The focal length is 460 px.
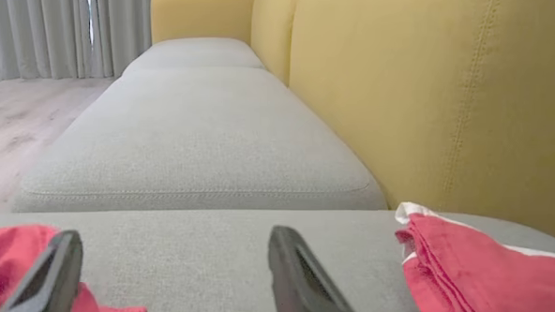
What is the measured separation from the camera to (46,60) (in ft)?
11.595

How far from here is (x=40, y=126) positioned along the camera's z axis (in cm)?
216.8

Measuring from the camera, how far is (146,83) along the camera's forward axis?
4.044ft

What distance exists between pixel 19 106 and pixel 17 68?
1133 mm

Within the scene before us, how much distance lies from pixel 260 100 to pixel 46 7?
3.083 metres

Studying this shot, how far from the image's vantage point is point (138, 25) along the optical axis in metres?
3.582

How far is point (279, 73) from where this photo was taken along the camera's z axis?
5.881 feet

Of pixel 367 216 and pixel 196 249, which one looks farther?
pixel 367 216

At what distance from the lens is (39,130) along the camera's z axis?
2103mm

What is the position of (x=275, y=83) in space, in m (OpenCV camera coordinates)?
(-0.012, -0.198, 1.341)

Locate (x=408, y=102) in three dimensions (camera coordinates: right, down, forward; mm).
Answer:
(180, -74, 730)

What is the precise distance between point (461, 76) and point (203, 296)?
0.451 m

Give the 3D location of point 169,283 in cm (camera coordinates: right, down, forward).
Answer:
(-7.9, 9.4, 32.9)

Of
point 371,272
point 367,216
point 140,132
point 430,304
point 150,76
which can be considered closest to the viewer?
point 430,304

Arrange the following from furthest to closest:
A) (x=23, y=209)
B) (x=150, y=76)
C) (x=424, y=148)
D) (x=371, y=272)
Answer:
(x=150, y=76) > (x=424, y=148) > (x=23, y=209) > (x=371, y=272)

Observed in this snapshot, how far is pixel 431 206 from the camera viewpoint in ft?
2.239

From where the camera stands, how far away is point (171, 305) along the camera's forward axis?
1.000 feet

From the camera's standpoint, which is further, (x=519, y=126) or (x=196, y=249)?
(x=519, y=126)

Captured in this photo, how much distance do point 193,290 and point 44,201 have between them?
1.267 feet

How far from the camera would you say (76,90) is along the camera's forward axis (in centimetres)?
310.7

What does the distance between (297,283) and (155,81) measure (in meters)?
1.272

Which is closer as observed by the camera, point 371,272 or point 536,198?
point 371,272

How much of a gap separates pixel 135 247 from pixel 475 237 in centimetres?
25.7
